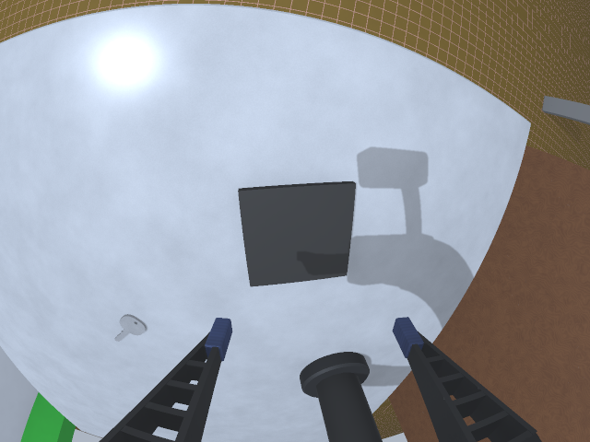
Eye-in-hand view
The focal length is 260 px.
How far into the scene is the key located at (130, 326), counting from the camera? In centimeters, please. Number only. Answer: 20.8
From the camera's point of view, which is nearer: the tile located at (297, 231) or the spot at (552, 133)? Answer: tile located at (297, 231)
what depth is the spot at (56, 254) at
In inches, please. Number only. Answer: 6.5
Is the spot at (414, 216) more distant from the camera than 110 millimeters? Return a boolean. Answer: True
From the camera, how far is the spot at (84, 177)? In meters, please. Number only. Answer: 0.145
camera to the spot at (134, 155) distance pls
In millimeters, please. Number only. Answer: 147
